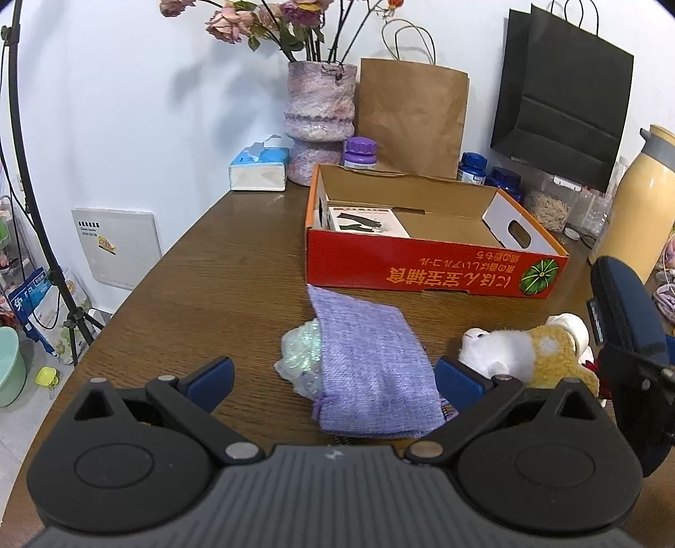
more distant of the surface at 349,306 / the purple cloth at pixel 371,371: the surface at 349,306
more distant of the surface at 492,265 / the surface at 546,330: the surface at 492,265
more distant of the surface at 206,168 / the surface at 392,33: the surface at 206,168
